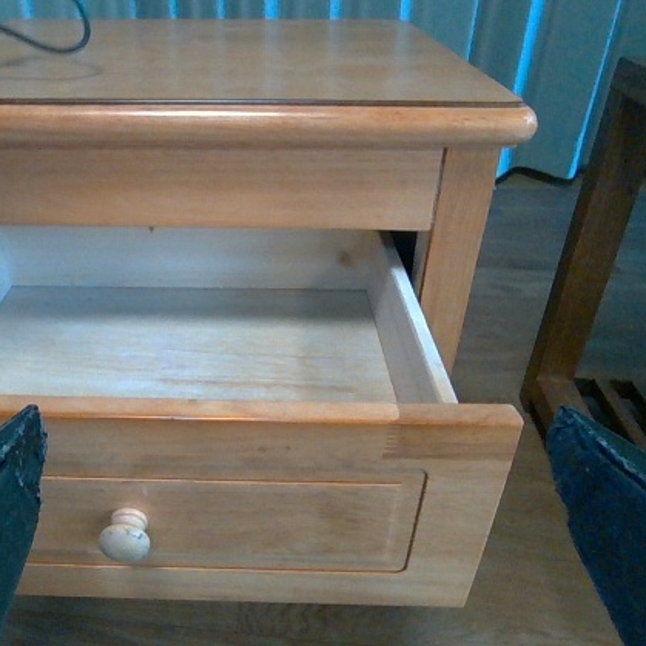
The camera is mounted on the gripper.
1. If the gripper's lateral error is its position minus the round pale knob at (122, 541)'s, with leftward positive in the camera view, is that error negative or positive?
negative
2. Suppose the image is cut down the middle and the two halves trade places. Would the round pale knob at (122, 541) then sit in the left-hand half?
no
